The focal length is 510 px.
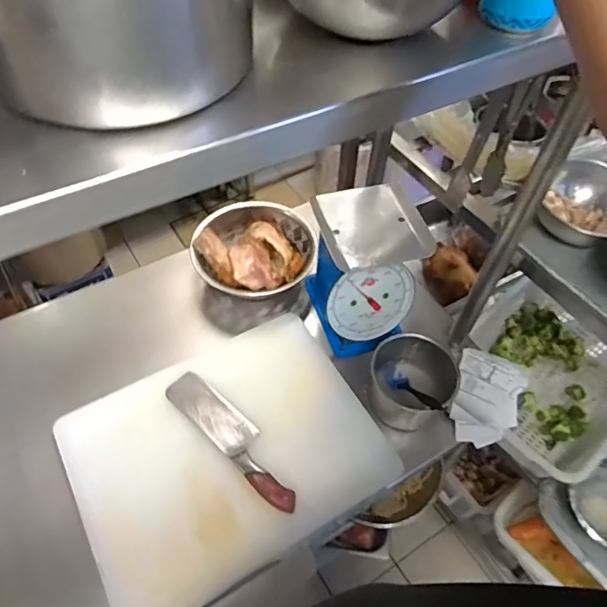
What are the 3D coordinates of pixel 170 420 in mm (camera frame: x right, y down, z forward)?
(-208, 184, 796)

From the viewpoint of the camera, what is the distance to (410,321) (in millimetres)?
926

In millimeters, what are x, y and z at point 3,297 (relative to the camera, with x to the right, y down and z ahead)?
(-1084, -23, 1842)

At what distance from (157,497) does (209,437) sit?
0.110 metres

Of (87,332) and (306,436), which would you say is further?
(87,332)

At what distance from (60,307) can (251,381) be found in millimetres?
463

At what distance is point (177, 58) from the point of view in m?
0.319

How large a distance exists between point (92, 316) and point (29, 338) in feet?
0.418

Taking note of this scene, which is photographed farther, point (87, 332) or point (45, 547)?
point (87, 332)

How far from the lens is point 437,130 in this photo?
35.53 inches

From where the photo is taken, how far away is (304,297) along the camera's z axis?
3.254 ft

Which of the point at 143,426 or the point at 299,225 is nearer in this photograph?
the point at 143,426

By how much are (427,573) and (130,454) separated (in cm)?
107.1

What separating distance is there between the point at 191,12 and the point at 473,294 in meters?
0.653

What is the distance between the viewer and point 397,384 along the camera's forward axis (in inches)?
33.80

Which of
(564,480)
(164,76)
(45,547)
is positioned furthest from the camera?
(564,480)

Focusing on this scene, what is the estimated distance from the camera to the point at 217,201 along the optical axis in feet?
7.365

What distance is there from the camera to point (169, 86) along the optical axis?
1.077ft

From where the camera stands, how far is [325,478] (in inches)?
29.95

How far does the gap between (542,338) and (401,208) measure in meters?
0.600

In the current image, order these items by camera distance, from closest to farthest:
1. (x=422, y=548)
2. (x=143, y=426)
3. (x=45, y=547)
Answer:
(x=45, y=547)
(x=143, y=426)
(x=422, y=548)

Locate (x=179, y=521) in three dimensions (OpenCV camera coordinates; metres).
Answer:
(-0.176, 0.309, 0.719)

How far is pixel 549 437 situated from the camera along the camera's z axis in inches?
42.22
